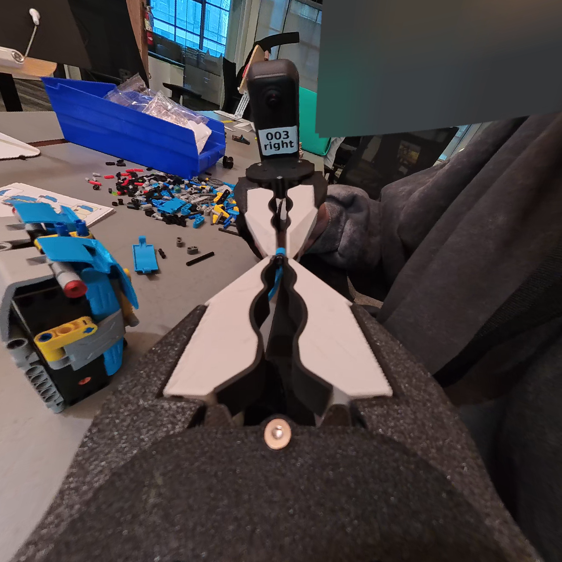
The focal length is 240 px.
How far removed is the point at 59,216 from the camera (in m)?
0.132

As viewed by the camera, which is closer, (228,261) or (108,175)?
(228,261)

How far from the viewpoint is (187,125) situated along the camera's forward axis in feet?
1.714

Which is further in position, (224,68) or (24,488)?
(224,68)

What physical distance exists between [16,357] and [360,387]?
0.163m

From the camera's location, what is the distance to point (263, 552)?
37mm

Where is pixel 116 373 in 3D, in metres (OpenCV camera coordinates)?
(-0.130, 0.073, 0.186)

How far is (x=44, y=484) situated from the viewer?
132mm

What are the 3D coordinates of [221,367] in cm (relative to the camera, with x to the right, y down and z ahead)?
(-1.8, 2.6, 7.0)

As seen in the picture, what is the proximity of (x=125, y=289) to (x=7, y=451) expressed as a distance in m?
0.113

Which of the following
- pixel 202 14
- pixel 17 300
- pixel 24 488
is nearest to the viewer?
pixel 17 300

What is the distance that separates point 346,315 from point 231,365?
4.6 cm

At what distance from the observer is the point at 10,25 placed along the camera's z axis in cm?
32.7

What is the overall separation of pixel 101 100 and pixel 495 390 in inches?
26.98

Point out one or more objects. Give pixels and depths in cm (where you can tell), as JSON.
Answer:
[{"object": "booklet", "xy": [61, 202]}, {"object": "thin blue strip", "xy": [276, 285]}, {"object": "grey table", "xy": [170, 291], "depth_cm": 26.5}, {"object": "blue bin", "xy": [121, 130], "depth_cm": 46.6}, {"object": "blue pin", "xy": [280, 251]}]

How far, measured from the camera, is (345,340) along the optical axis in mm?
79

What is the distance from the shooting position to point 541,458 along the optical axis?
0.118 meters

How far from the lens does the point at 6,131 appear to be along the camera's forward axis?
1.459 ft
